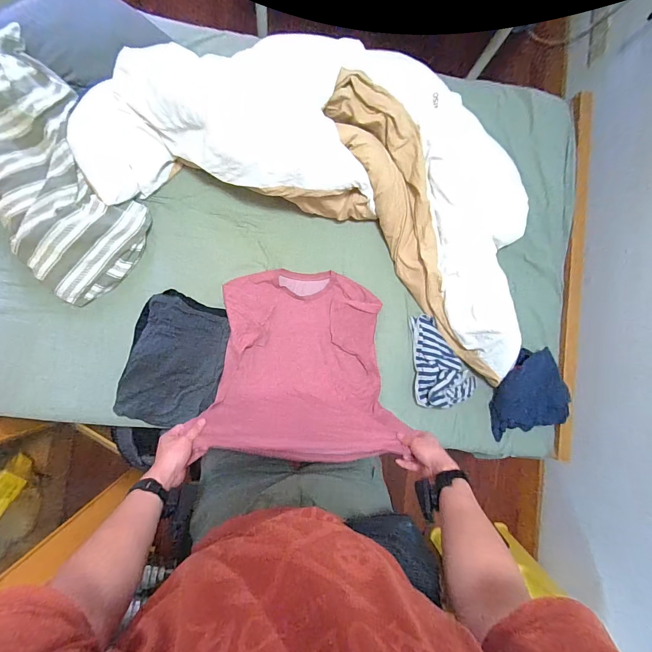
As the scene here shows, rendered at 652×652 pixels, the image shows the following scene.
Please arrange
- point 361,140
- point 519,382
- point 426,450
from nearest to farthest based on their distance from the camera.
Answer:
point 426,450 < point 361,140 < point 519,382

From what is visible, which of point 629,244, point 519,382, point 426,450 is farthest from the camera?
point 629,244

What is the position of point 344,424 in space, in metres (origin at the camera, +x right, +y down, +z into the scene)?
(0.048, 0.252, 0.867)

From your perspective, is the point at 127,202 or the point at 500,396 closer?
the point at 127,202

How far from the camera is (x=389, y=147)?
3.203 feet

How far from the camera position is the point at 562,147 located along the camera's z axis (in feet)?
3.77

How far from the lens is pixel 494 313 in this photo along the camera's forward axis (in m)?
0.98

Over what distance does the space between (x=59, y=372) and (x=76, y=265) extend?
313 millimetres

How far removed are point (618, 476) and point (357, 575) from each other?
1.51 meters

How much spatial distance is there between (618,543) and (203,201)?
5.849ft

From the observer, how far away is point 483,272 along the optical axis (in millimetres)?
1011

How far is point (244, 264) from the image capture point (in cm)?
104.7

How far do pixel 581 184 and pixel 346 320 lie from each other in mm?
942

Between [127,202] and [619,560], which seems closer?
[127,202]

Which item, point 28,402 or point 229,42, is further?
point 229,42

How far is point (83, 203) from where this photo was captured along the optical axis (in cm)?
90.0

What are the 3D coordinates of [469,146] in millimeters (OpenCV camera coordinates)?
(463, -582, 1097)

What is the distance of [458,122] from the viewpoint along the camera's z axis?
1087 mm

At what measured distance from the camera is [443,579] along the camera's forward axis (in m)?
0.51

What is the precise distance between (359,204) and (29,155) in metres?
0.89

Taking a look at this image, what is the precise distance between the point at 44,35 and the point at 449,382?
1481mm

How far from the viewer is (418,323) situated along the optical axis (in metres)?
1.10

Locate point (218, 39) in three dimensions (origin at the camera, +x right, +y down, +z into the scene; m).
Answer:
(-0.364, -0.972, 1.151)
